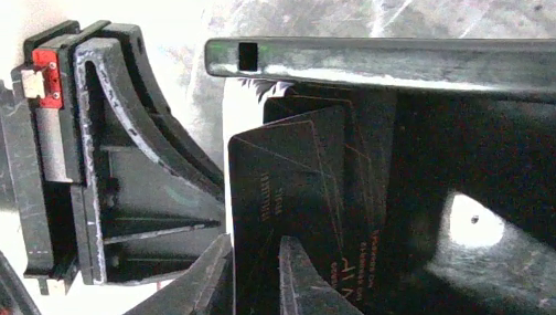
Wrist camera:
Seen from the camera, of the point at (x=545, y=144) and the point at (x=188, y=279) the further one is the point at (x=545, y=144).
Seen from the camera, the dark credit card at (x=286, y=188) lies at a depth of 14 cm.
In camera coordinates, the point at (x=426, y=107) has a depth of 17 cm.
A straight line from the dark credit card at (x=286, y=188) to the point at (x=188, y=279) would be 5 cm long.
Of the point at (x=470, y=235) and the point at (x=279, y=180), the one sitting further away is the point at (x=470, y=235).
